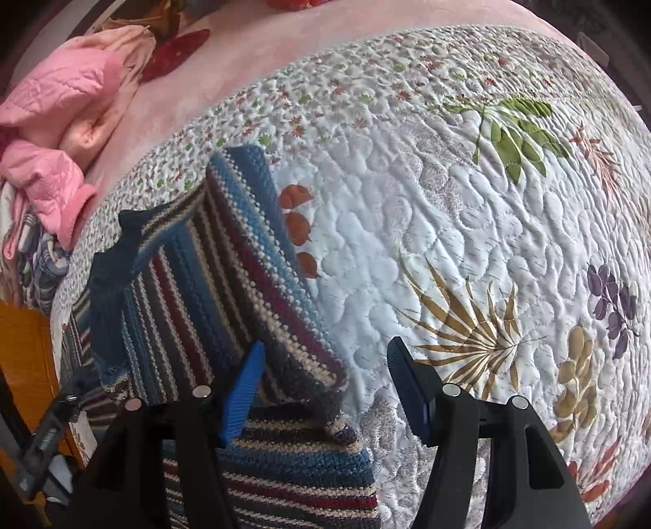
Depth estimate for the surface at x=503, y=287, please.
The estimated depth of the surface at x=503, y=287 from the camera is 12.8 centimetres.
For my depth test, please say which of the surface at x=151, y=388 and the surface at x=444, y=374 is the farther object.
Of the pair the surface at x=151, y=388 and the surface at x=444, y=374, the one farther out is the surface at x=151, y=388.
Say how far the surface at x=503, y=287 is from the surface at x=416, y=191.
Taking depth into account, the surface at x=503, y=287 and the surface at x=416, y=191 are 8.5 centimetres apart.
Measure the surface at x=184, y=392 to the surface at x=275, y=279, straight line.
A string stretched from the surface at x=184, y=392 to the surface at x=275, y=279 would measure 12.9 centimetres.
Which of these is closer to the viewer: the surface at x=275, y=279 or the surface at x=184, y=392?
Between the surface at x=275, y=279 and the surface at x=184, y=392, the lens is nearest to the surface at x=275, y=279.
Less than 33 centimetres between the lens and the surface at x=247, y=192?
Yes
